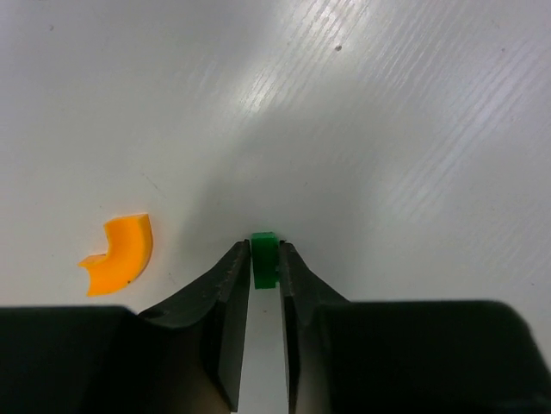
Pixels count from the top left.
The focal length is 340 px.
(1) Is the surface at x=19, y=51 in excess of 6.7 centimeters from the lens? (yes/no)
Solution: yes
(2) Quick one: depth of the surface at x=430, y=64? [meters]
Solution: That's 0.128 meters.
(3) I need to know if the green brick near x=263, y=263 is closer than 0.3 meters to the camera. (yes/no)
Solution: yes
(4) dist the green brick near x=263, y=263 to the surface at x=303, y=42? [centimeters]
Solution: It's about 8.8 centimeters.
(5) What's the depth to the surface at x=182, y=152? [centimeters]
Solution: Maybe 13.6 centimeters.
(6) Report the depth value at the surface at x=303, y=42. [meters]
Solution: 0.126 meters or so.
